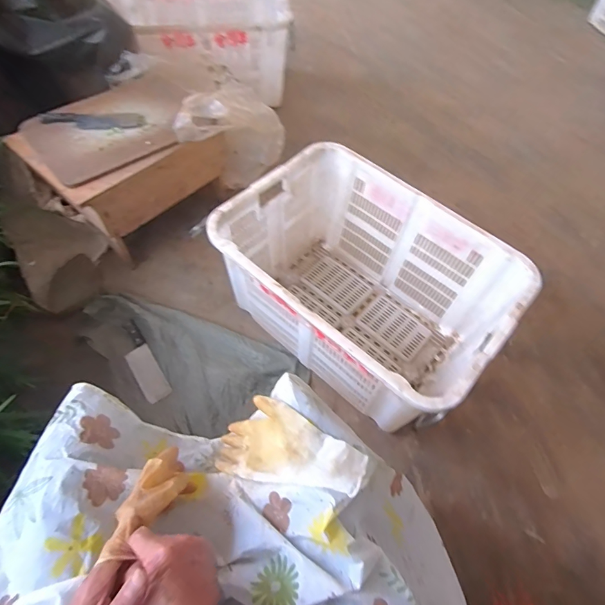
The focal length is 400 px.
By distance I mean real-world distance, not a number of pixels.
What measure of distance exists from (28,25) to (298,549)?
60.11 inches

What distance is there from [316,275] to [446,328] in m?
0.423

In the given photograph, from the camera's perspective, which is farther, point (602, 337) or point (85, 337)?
point (602, 337)

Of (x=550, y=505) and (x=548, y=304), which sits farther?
(x=548, y=304)

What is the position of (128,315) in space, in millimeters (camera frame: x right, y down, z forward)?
(-491, 37, 1127)

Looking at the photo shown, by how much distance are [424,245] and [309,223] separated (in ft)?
1.187

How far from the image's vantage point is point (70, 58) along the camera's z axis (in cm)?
125.7

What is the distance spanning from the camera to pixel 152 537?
0.437 metres

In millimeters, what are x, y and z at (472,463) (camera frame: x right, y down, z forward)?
(434, 411, 1022)

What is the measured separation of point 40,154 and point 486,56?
2.097 metres

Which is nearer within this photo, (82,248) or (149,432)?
(149,432)

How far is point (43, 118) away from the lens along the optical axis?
109.2 cm

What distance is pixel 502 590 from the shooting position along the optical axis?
0.852 metres

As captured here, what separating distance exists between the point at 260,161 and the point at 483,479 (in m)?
1.138

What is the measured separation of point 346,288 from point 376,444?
469mm

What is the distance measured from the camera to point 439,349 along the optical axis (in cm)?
116.9

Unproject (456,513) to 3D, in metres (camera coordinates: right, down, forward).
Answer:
(0.369, 0.504, 0.956)

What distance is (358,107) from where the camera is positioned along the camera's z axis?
179.2 centimetres

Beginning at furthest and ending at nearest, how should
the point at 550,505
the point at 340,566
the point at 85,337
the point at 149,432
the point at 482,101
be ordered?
the point at 482,101, the point at 85,337, the point at 550,505, the point at 149,432, the point at 340,566

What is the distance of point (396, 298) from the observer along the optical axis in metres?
1.253

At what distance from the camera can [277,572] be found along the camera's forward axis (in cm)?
49.9

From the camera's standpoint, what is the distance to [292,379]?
0.666 meters

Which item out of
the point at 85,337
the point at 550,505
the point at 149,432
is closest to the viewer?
the point at 149,432
